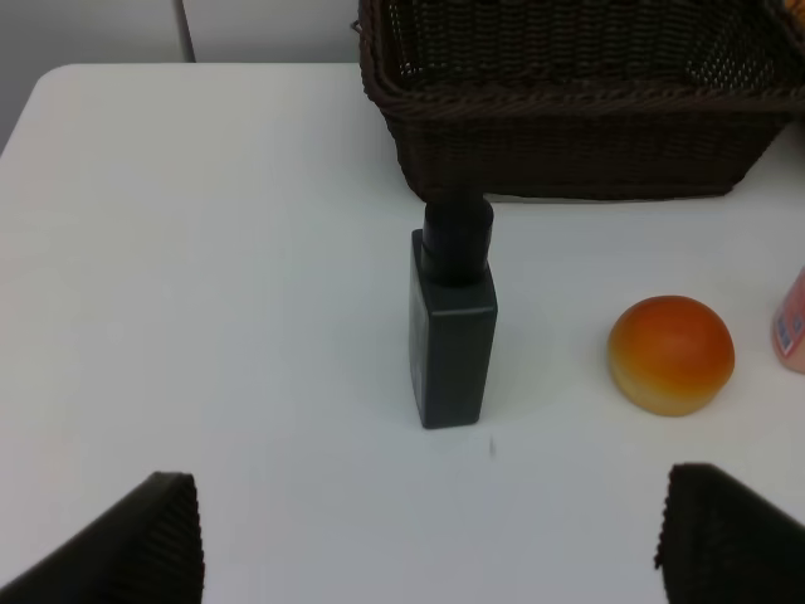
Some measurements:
**Question:** To line the pump bottle seen at (453, 341) up vertically with the peach-like fruit seen at (672, 355) in the picture, must the pump bottle seen at (453, 341) slide to the right?
**Answer:** yes

**Question:** Which side of the pump bottle seen at (453, 341), left or right from the camera's view, can a gripper come in from sideways with no risk of bumping the peach-like fruit seen at (672, 355)?
**Answer:** left

